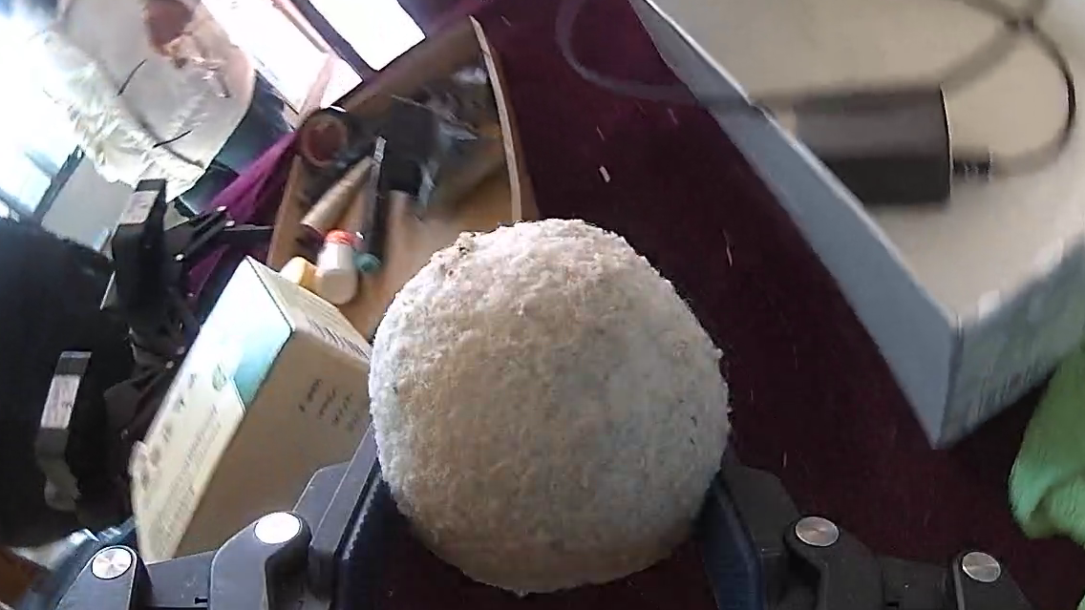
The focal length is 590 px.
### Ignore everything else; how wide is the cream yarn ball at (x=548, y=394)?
5.7 cm

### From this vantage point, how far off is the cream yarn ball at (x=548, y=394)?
7.9 cm

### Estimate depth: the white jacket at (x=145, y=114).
86.0 cm

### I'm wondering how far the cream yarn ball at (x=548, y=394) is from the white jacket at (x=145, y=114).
111.1 cm

